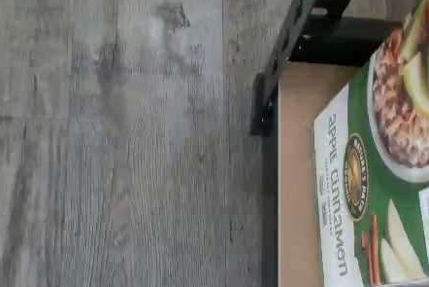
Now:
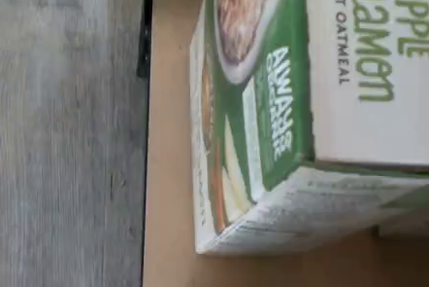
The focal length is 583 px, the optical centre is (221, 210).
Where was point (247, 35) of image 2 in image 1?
[428, 152]
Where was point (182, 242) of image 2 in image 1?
[311, 285]
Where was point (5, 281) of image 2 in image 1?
out of view
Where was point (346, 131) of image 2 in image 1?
out of view
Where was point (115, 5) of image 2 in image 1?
[229, 72]
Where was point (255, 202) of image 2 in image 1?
out of view
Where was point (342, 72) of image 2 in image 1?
out of view
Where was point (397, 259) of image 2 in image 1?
out of view
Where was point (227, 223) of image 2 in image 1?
[385, 282]
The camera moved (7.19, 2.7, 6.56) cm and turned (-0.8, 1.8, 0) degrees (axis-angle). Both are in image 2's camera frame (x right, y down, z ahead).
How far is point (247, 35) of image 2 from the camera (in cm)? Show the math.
In image 1: (428, 152)
Lens distortion: small
Without the rotation = (428, 152) rotated by (0.8, -1.8, 0) degrees = (408, 144)
Disparity in x = 408 - 247 = 161 px
Pixels from centre = 408 - 221 = 187 px
Depth = (focal length × move right - pixels from centre × move ahead) / disparity = (583 × 7.19 - 187 × 6.56) / 161 = (4191.77 - 1226.72) / 161 = 2965.05 / 161 = 18.4 cm
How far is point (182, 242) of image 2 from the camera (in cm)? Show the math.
In image 1: (311, 285)
Lens distortion: small
Without the rotation = (311, 285) rotated by (0.8, -1.8, 0) degrees = (292, 276)
Disparity in x = 292 - 182 = 110 px
Pixels from centre = 292 - 221 = 71 px
Depth = (focal length × move right - pixels from centre × move ahead) / disparity = (583 × 7.19 - 71 × 6.56) / 110 = (4191.77 - 465.76) / 110 = 3726.01 / 110 = 33.9 cm
